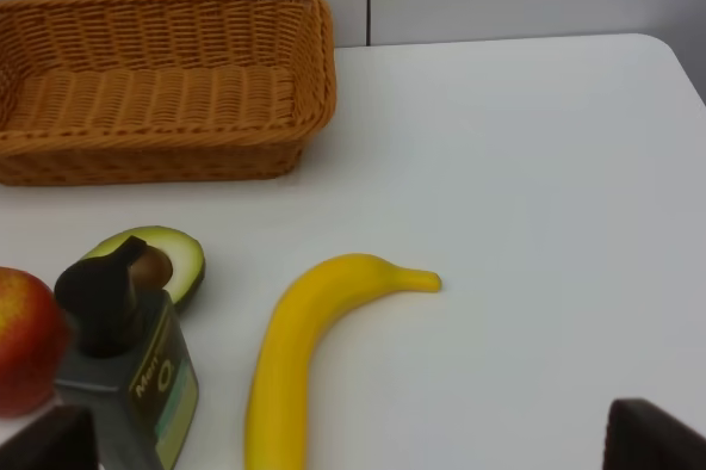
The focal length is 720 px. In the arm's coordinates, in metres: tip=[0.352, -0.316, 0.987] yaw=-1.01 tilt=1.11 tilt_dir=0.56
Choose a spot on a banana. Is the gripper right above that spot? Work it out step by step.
Banana: pixel (345, 282)
Going straight down, the gripper lands: below the image
Error right in the image: about 0.004 m
Error up in the image: about 0.228 m
Image right, in the arm's axes = (cos(yaw), sin(yaw)) = (cos(-1.01), sin(-1.01)) = (0.532, -0.847)
Image up, in the arm's axes = (-sin(yaw), cos(yaw)) = (0.847, 0.532)
Move = error right * image right + error up * image up = 0.004 * (0.532, -0.847) + 0.228 * (0.847, 0.532) = (0.195, 0.118) m
Goal = tip + move = (0.352, -0.316) + (0.195, 0.118) = (0.547, -0.198) m
Length of the move = sqrt(0.195^2 + 0.118^2) = 0.228 m
Lined up (within 0.02 m)? 0.228 >= 0.02, so no
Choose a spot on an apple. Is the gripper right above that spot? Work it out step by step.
Apple: pixel (11, 334)
Going straight down, the gripper lands: below the image
Error right in the image: about -0.175 m
Error up in the image: about 0.168 m
Image right, in the arm's axes = (cos(yaw), sin(yaw)) = (cos(-1.01), sin(-1.01)) = (0.532, -0.847)
Image up, in the arm's axes = (-sin(yaw), cos(yaw)) = (0.847, 0.532)
Move = error right * image right + error up * image up = -0.175 * (0.532, -0.847) + 0.168 * (0.847, 0.532) = (0.049, 0.238) m
Goal = tip + move = (0.352, -0.316) + (0.049, 0.238) = (0.401, -0.078) m
Length of the move = sqrt(0.049^2 + 0.238^2) = 0.243 m
Lined up (within 0.02 m)? 0.243 >= 0.02, so no
